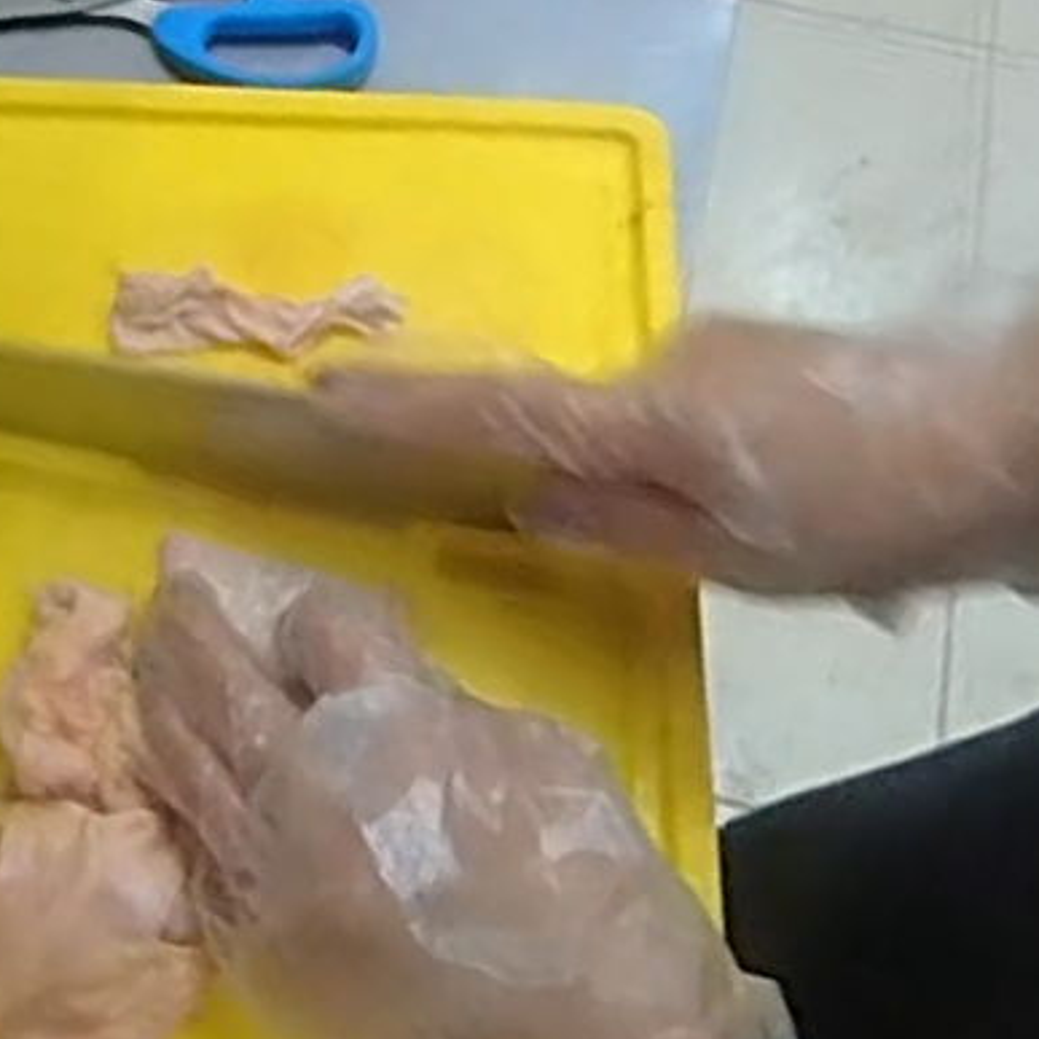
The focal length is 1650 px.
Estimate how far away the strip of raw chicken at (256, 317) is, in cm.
46.4
